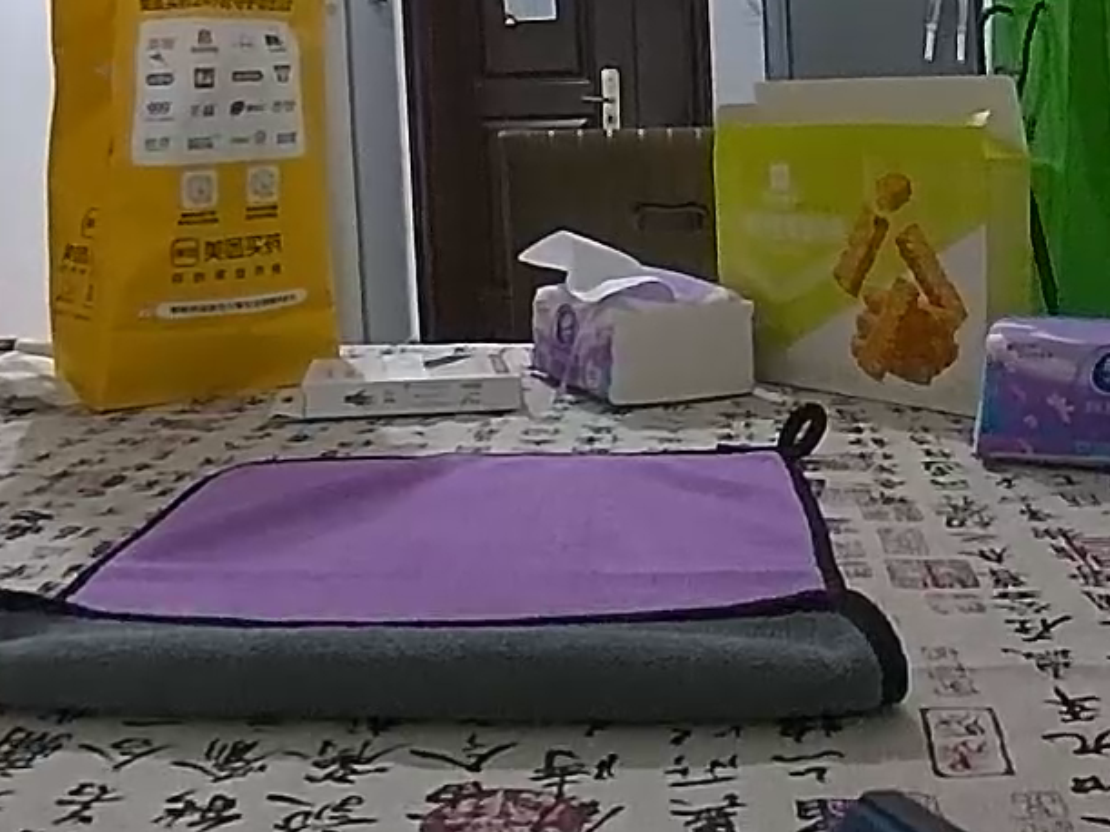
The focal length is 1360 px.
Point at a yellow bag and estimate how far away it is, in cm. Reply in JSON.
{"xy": [191, 44], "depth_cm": 79.5}
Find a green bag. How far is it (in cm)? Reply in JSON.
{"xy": [1089, 53], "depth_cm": 69.8}
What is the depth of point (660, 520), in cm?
54.5
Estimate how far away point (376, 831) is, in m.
0.32
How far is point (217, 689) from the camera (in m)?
0.39
